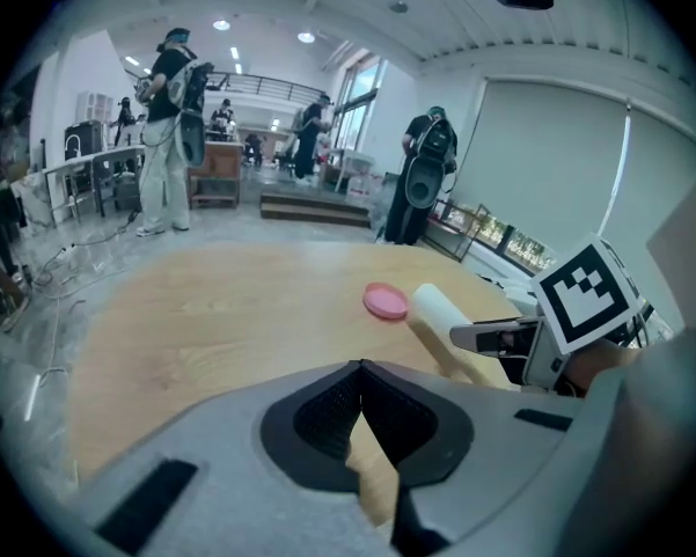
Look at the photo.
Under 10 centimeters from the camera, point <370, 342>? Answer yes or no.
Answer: no
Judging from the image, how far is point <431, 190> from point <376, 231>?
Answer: 981 millimeters
